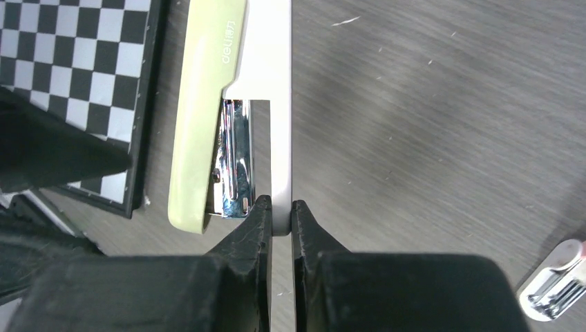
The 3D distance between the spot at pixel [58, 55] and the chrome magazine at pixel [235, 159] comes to 0.380m.
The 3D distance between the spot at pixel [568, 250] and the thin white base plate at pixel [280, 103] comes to 0.238m.
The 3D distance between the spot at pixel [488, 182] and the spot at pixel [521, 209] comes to 0.031m.
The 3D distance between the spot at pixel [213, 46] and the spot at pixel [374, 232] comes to 0.217m.
